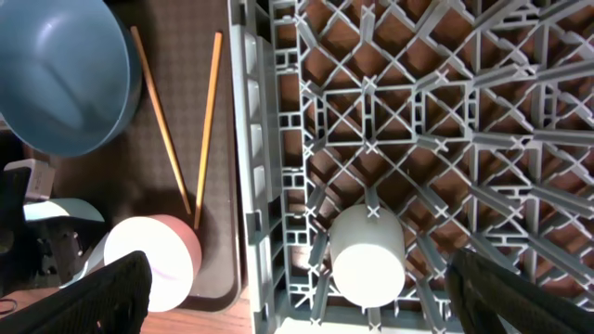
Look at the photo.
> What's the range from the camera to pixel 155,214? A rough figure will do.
Roughly 0.40 meters from the viewpoint.
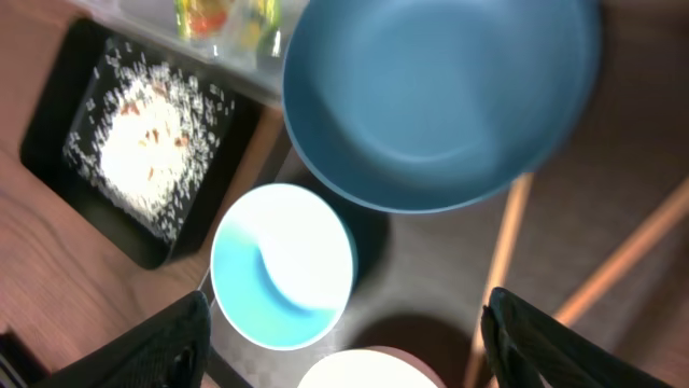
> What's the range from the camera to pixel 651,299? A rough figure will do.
Roughly 0.21 meters from the viewpoint.
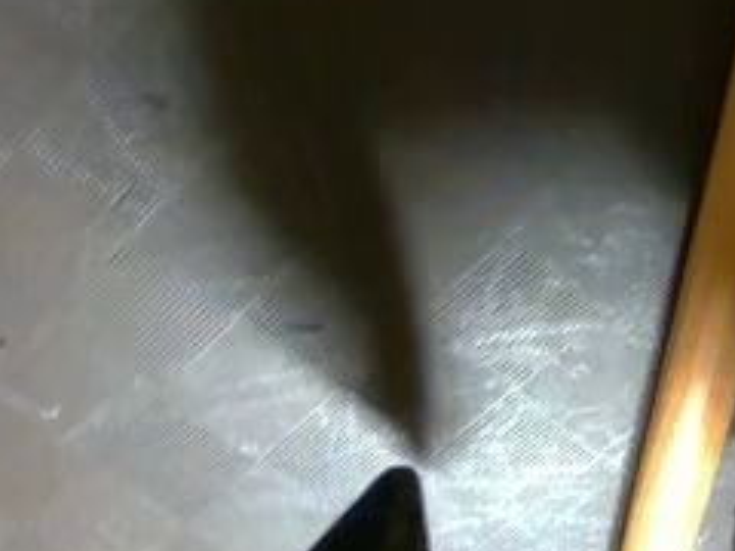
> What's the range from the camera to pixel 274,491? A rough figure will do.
Roughly 0.11 meters from the viewpoint.
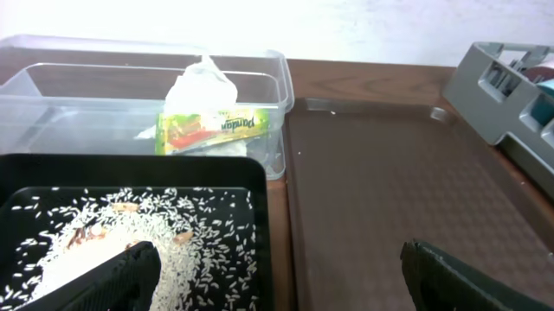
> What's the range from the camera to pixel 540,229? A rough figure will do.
Roughly 0.32 meters from the viewpoint.
